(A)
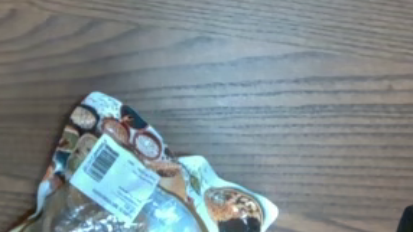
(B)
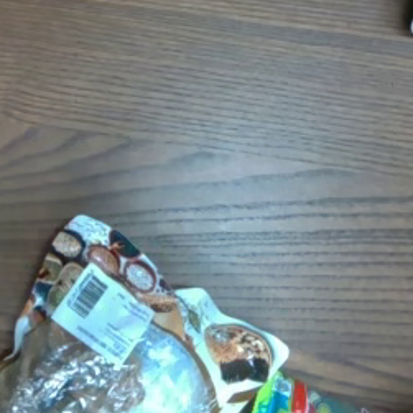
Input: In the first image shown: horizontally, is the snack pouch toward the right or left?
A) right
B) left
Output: B
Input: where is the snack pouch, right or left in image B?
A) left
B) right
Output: A
